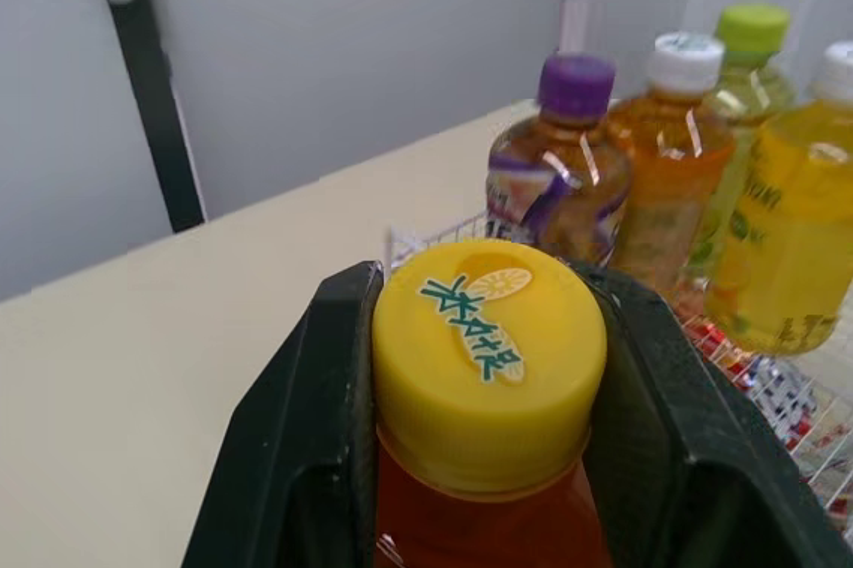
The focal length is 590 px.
1. Between the lime cap at (750, 27) and the yellow cap at (490, 330), which is further from where the shot was taken?
a: the yellow cap
b: the lime cap
b
2. Can I get the width of the purple cap at (576, 83) (mm)?
29 millimeters.
3. Looking at the picture, what's the actual width of the yellow cap at (490, 330) (mm)?
29 millimeters.
4. How far does the camera sit from the purple cap at (576, 83)?
a: 379 millimeters
b: 234 millimeters
b
